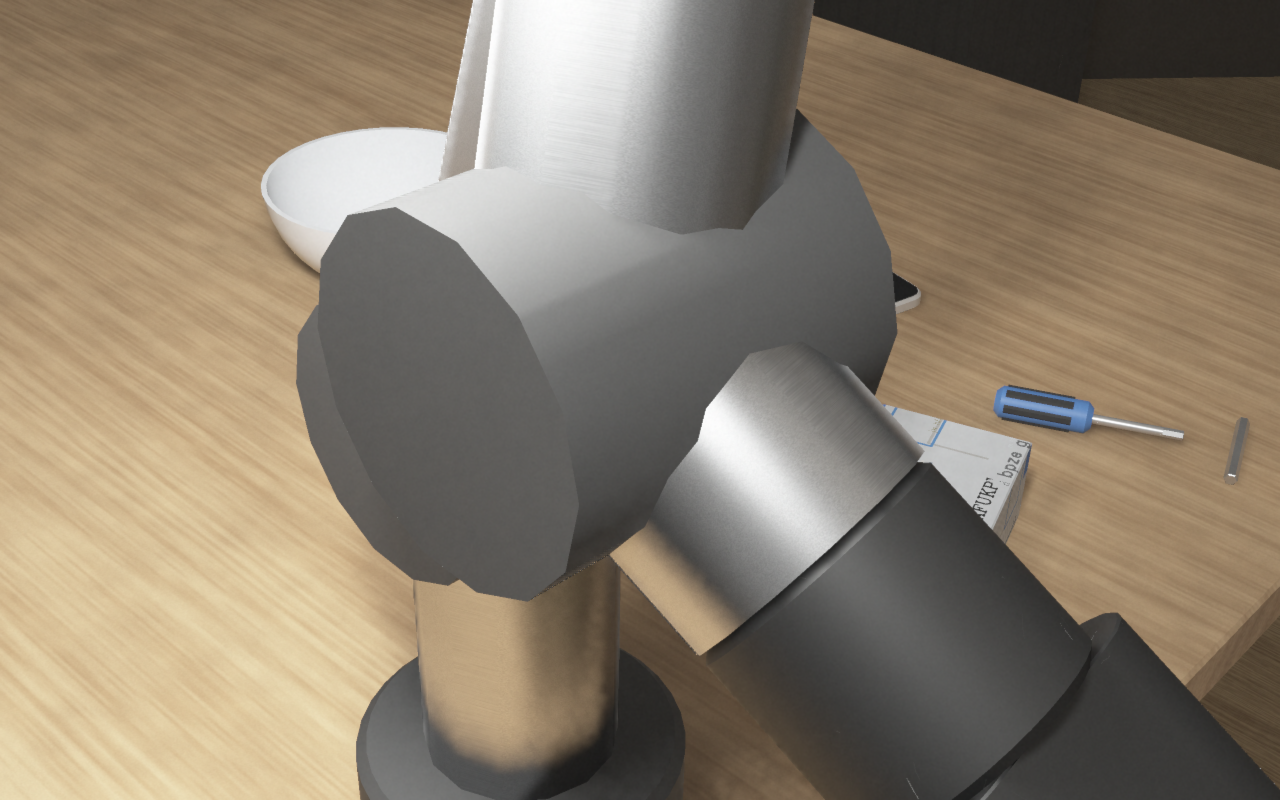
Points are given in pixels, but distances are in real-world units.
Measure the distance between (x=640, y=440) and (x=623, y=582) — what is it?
15.68 inches

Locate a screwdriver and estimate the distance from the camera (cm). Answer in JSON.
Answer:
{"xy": [1063, 413], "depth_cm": 82.4}

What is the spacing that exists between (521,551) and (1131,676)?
0.140 m

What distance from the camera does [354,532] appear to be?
0.755m

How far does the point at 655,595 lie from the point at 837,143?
2.585ft

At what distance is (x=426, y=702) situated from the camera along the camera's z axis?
57.9 centimetres

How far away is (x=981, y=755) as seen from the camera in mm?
342

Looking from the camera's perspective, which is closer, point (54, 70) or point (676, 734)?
point (676, 734)

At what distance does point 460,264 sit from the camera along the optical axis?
32.9 cm

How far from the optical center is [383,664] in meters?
0.683

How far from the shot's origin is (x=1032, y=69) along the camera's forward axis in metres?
2.665

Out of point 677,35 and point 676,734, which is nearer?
point 677,35

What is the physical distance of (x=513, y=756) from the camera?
56.4 cm

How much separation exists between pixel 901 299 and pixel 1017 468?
21.2 centimetres

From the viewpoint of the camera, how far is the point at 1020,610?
1.163ft

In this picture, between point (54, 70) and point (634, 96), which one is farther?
point (54, 70)

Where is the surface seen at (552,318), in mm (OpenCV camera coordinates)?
(-17, -16, 325)

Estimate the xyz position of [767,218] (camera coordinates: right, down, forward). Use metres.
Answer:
(0.028, -0.040, 0.361)
